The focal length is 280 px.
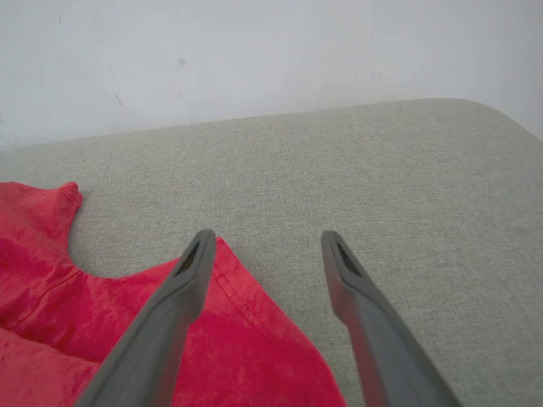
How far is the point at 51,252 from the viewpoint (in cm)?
19.2

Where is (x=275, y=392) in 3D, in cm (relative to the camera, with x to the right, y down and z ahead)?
(0.2, 9.1, 13.4)

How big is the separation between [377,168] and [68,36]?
1.546ft

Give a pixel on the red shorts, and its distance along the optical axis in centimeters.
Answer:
(22, 294), 17.1 centimeters

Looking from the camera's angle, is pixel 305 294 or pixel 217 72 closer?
pixel 305 294

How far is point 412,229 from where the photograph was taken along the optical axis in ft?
0.69

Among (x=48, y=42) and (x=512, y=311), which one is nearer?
(x=512, y=311)

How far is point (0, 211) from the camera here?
0.641ft

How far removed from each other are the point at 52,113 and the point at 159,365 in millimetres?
588

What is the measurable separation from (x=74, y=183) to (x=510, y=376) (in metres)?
0.35

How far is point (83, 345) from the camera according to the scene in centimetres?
15.5

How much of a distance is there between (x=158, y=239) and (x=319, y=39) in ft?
1.25

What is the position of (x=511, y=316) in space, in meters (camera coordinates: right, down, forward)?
(0.141, 0.067, 0.162)

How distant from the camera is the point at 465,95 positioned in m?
0.50

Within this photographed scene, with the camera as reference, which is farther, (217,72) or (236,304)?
(217,72)

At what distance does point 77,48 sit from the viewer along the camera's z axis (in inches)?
16.03

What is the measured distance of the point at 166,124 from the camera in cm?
50.8

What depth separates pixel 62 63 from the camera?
42.0 centimetres
